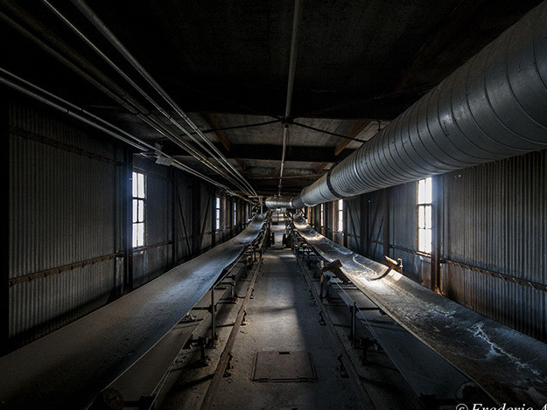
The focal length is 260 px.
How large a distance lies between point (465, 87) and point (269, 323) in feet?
14.2

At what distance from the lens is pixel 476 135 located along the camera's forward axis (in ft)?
5.15

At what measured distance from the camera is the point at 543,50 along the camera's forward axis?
1.08 metres

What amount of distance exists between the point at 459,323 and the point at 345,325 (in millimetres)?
2055

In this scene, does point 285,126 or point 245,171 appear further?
point 245,171

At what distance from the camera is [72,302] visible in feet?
11.9

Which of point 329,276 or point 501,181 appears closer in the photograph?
point 501,181

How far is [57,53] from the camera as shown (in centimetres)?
169

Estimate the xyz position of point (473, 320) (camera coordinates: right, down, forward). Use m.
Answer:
(2.11, 1.22, 2.64)

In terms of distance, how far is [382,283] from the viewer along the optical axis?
4.33 meters

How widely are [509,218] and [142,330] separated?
4.38 metres

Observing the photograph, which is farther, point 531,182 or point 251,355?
point 251,355

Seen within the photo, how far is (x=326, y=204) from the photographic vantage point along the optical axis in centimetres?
1409

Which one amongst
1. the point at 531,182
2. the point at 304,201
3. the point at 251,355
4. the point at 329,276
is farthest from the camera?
the point at 304,201

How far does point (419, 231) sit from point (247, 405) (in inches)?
161

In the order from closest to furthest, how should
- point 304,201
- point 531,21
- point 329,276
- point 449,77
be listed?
point 531,21 → point 449,77 → point 329,276 → point 304,201

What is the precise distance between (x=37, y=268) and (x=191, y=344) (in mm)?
2127

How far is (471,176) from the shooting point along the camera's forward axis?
11.5 ft

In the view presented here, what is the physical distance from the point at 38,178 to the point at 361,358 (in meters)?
4.58

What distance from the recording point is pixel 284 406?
2593 mm

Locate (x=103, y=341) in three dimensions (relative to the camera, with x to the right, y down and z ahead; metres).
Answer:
(-1.75, 1.41, 2.67)

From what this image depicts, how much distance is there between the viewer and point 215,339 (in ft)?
12.9

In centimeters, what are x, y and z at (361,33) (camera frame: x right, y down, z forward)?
(75, -147, 221)
